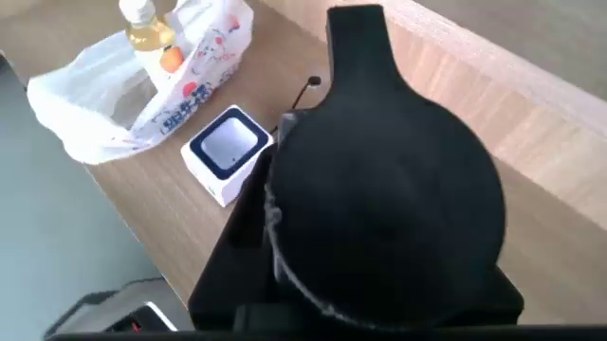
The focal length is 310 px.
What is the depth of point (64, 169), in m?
1.300
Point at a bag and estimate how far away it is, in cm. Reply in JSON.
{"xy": [96, 102], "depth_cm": 48.0}
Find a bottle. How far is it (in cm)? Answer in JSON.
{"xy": [150, 33], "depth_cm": 41.4}
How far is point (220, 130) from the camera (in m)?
0.418
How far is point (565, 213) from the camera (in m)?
0.420
